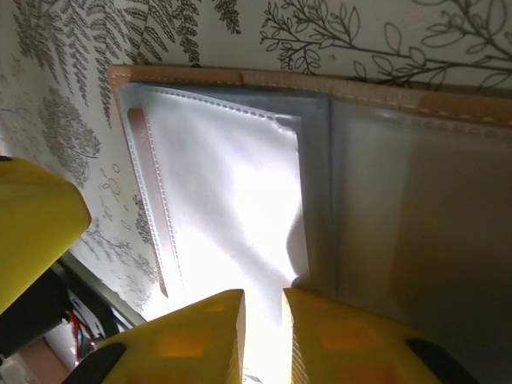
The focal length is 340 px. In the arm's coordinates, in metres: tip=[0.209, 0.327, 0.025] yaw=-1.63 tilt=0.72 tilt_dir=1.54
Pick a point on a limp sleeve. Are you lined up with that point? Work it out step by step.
Limp sleeve: at (233, 185)
Spot straight below the gripper: (285, 285)
Offset right in the picture ≈ -0.018 m
Offset up in the picture ≈ 0.029 m
Picture right, in the arm's axes = (cos(yaw), sin(yaw)) = (cos(-1.63), sin(-1.63)) = (-0.059, -0.998)
Picture up, in the arm's axes = (-sin(yaw), cos(yaw)) = (0.998, -0.059)
Move = offset right × picture right + offset up × picture up = -0.018 × (-0.059, -0.998) + 0.029 × (0.998, -0.059) = (0.030, 0.016) m
Goal = tip + move = (0.209, 0.327) + (0.030, 0.016) = (0.239, 0.343) m
Length of the move = √(0.030² + 0.016²) = 0.034 m
Lined up (within 0.02 m)? 0.034 ≥ 0.02, so no
